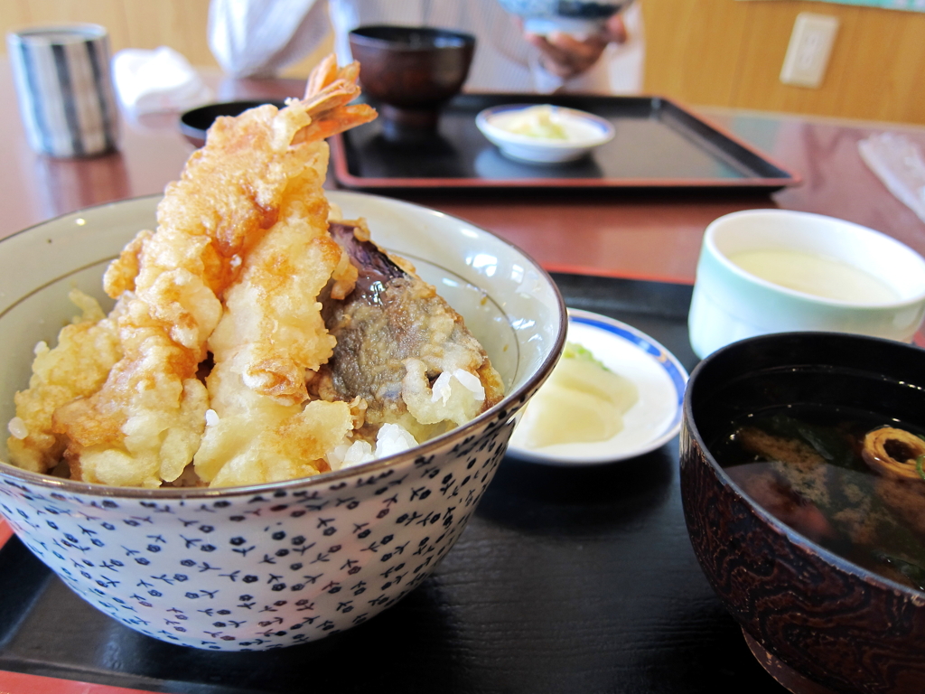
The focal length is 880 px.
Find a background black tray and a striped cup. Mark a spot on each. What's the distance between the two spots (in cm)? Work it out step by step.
Background black tray: at (613, 164), depth ≈ 63.0 cm
Striped cup: at (65, 89), depth ≈ 58.1 cm
Offset across the image ≈ 37.1 cm
Depth offset = 63.0 - 58.1 = 4.9 cm
Straight-line distance = √(offset across the image² + depth offset²) = √(37.1² + 4.9²) = 37.4 cm
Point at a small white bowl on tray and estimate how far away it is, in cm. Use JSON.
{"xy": [641, 416], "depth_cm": 40.5}
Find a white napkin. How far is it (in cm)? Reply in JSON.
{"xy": [157, 81], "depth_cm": 68.3}
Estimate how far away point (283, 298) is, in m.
0.312
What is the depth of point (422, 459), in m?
0.268
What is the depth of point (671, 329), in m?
0.462
